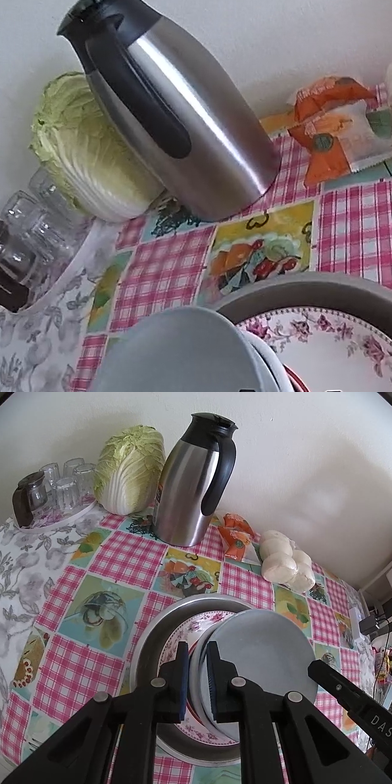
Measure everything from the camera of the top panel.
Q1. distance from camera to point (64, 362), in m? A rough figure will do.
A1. roughly 0.46 meters

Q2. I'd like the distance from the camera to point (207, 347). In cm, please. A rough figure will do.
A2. roughly 15 centimeters

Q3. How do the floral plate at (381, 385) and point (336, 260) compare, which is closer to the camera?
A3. the floral plate at (381, 385)

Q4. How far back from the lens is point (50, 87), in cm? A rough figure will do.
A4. roughly 45 centimeters

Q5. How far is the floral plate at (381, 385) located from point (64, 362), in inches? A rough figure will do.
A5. roughly 15 inches

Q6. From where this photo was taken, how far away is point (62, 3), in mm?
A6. roughly 506 millimeters

